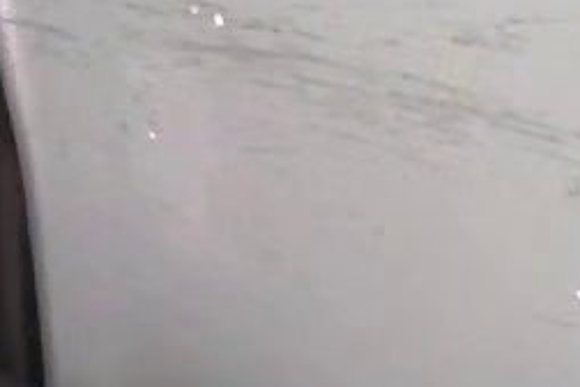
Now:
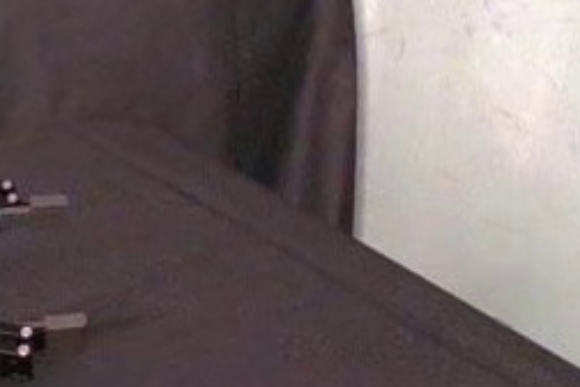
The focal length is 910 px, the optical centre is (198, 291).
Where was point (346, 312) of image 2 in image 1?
out of view
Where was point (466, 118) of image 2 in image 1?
[134, 214]
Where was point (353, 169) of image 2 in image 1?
[32, 271]
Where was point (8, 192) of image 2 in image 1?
out of view
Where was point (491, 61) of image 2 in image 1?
[150, 157]
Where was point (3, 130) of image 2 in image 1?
out of view
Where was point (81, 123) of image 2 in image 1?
out of view
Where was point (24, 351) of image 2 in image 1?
out of view
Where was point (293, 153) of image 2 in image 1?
out of view
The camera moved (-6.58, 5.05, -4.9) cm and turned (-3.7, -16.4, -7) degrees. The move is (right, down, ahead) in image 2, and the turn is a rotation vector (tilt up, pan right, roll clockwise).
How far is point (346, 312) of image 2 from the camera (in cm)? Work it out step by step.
Same point in image 1: out of view, so can't triangulate
Depth ≈ 57.5 cm
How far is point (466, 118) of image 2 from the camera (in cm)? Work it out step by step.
Same point in image 1: (134, 214)
Lens distortion: small
Corrected for the turn = (134, 214) rotated by (3.7, 16.4, 7) degrees = (412, 161)
Disparity in x = 412 − 466 = -54 px
Pixels from centre = 412 − 198 = 214 px
Depth = (focal length × move right − pixels from centre × move ahead) / disparity = (910 × (-6.58) − 214 × (-4.9)) / (-54) = (-5987.8 − (-1048.6)) / (-54) = -4939.2 / (-54) = 91.5 cm
